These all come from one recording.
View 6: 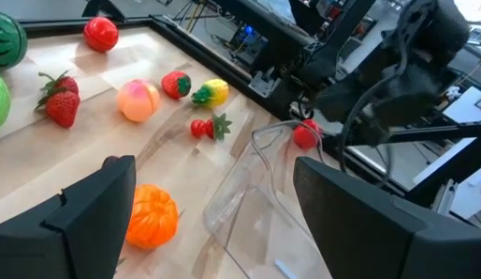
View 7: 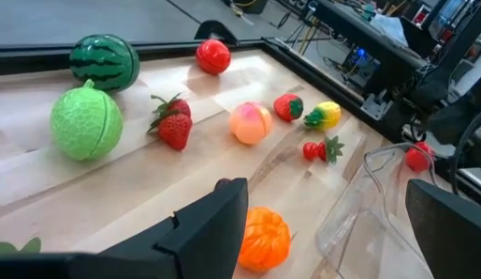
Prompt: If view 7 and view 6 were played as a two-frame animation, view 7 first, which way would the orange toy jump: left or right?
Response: left

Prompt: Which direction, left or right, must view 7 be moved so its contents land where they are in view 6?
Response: left

